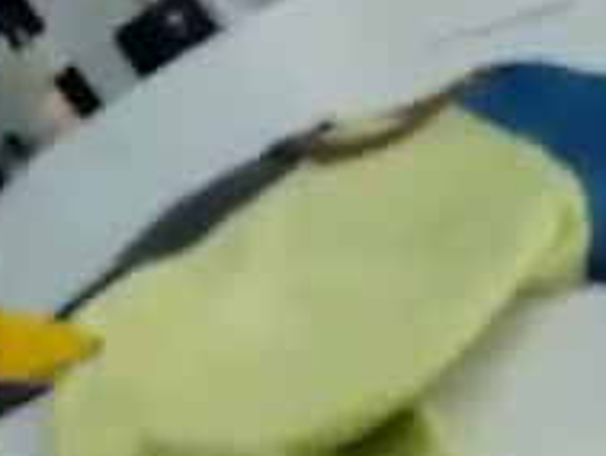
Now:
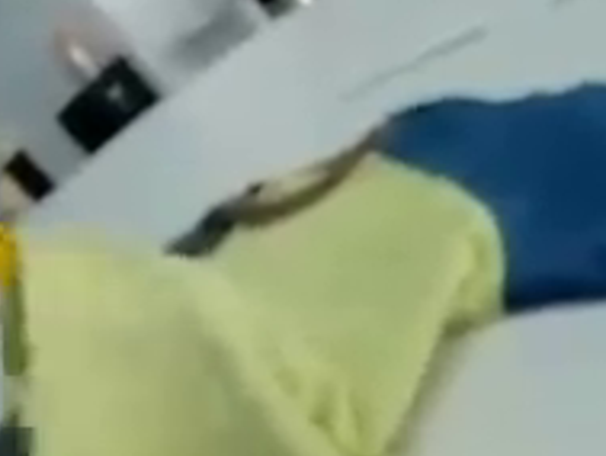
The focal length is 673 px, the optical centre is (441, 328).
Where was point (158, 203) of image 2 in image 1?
[217, 131]
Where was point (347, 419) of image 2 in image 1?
[412, 366]
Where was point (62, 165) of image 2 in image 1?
[113, 84]
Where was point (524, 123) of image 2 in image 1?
out of view
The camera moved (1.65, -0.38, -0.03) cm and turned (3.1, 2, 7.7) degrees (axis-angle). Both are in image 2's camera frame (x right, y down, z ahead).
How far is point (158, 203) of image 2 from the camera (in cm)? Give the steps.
Match in image 1: (217, 131)
Lens distortion: too large to triangulate
Depth ≈ 65.3 cm
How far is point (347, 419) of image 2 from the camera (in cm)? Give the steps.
Match in image 1: (412, 366)
Lens distortion: small
With the camera's turn undone = (412, 366) rotated by (-3.1, -2, -7.7) degrees = (396, 408)
Shift in x = 396 - 347 = 49 px
Pixels from centre = 396 - 441 = -45 px
Depth = (focal length * move right - pixels from centre * move ahead) / shift = (673 * 1.65 - (-45) * (-0.03)) / 49 = (1110.45 - 1.35) / 49 = 1109.1 / 49 = 22.6 cm
